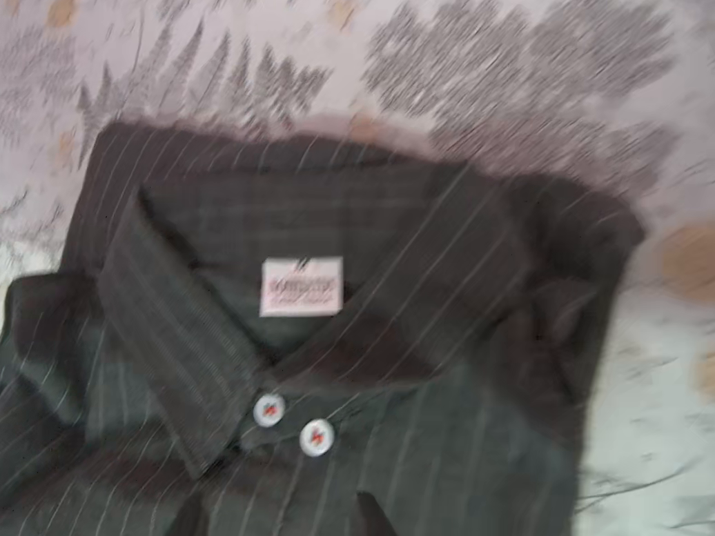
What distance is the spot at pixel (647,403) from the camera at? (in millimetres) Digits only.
201
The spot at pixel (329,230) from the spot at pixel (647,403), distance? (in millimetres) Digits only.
137
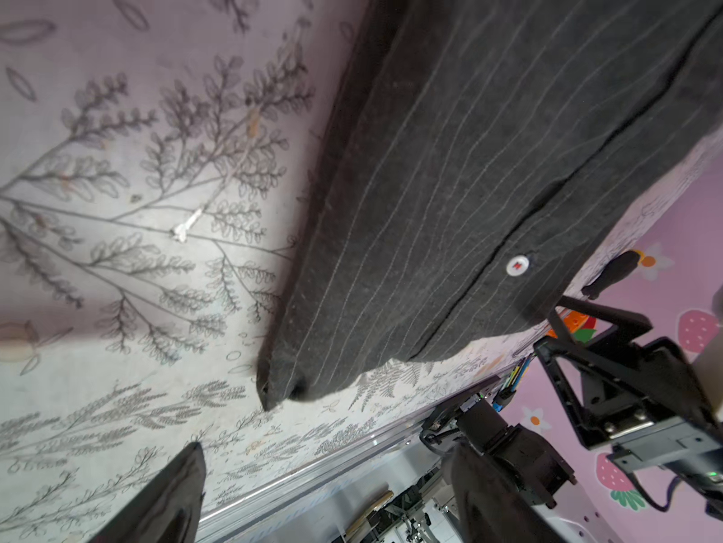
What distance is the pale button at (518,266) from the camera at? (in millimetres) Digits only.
168
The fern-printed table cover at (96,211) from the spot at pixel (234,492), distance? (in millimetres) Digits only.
225
